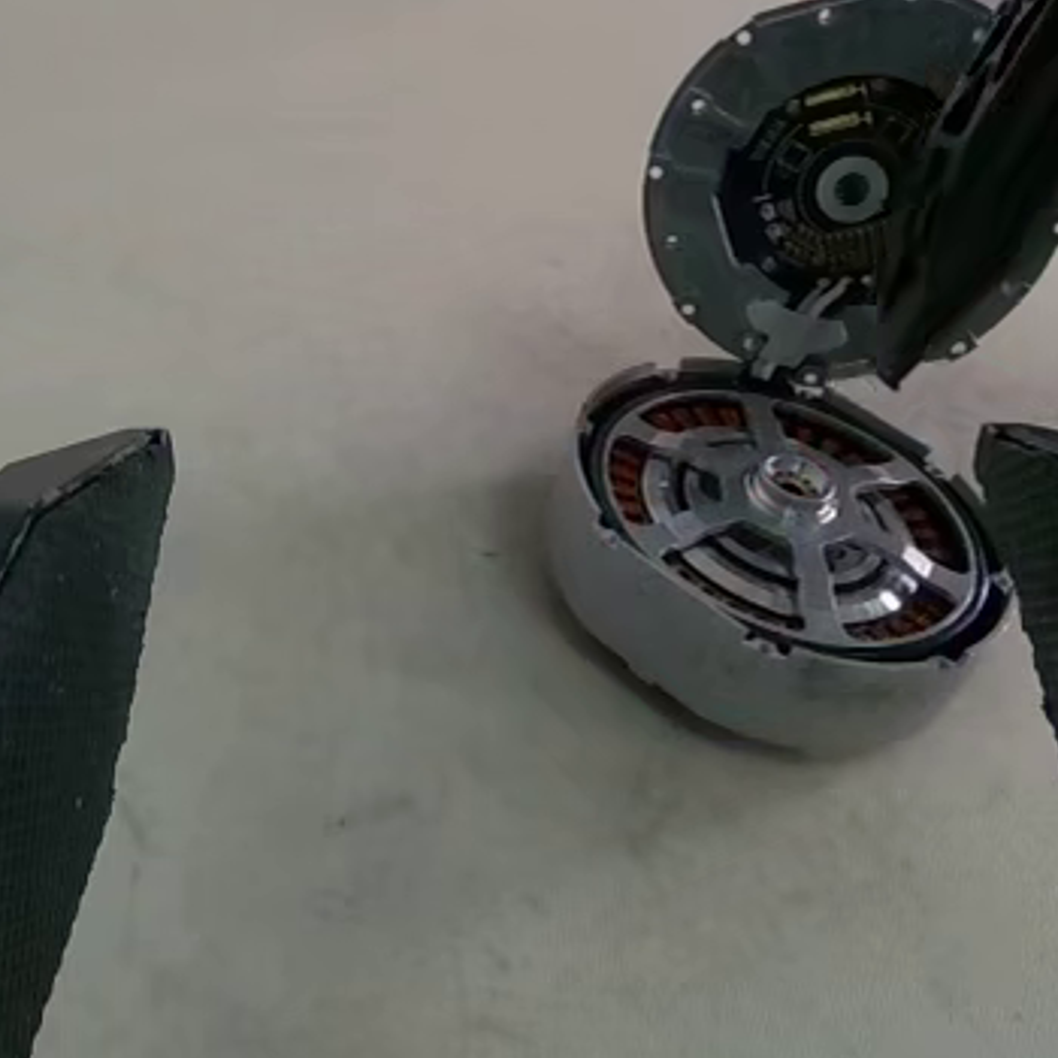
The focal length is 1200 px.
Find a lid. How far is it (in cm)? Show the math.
Pixel: (787, 143)
Opposite edges: (664, 118), (892, 196)
Span in pixels = √((892 - 664)² + (196 - 118)²) = 241 px
Actual span ≈ 5.1 cm
Depth = focal length × actual span / span in pixels = 1200 × 5.1 / 241 = 25.4 cm
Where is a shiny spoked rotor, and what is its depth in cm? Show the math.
Pixel: (760, 497)
Opposite edges: (622, 405), (961, 627)
Span in pixels = √((961 - 622)² + (627 - 405)²) = 405 px
Actual span ≈ 8.1 cm
Depth = focal length × actual span / span in pixels = 1200 × 8.1 / 405 = 24.0 cm
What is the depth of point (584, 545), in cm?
24.2
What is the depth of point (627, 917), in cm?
20.4
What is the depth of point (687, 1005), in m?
0.193
